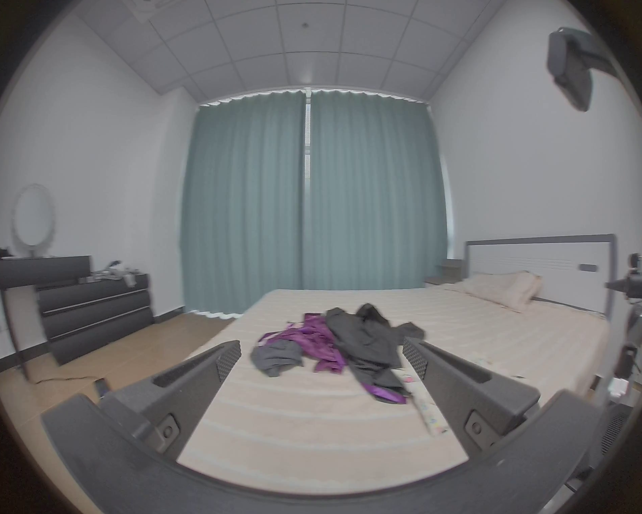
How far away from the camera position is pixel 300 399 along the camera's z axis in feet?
1.132

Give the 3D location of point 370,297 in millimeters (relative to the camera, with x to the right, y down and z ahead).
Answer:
(373, 309, 1279)

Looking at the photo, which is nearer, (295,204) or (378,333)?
(378,333)

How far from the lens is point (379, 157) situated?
1805 mm

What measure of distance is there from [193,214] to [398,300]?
7.789 feet

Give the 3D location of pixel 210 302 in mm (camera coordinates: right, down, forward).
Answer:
(-1332, 551, 1872)

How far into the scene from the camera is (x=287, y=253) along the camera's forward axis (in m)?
1.845

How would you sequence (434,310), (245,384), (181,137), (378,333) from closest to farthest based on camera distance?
(245,384) → (378,333) → (434,310) → (181,137)

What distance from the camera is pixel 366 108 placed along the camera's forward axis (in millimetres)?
1784

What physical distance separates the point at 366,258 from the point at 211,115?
283.2 cm

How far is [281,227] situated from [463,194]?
2070 mm

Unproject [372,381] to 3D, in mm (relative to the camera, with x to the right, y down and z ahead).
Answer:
(131, 320, 380)

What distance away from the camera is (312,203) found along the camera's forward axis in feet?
5.980

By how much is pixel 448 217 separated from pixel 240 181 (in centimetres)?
252.0

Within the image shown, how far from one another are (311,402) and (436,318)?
0.769m

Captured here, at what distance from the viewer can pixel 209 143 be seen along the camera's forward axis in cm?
178.1

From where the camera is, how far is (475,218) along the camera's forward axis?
141.1 centimetres

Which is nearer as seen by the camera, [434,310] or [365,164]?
[434,310]

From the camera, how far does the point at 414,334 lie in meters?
0.611

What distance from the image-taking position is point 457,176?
5.254ft

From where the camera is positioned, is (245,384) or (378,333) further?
(378,333)

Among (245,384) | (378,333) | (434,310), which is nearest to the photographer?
(245,384)

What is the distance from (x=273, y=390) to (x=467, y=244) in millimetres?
2113
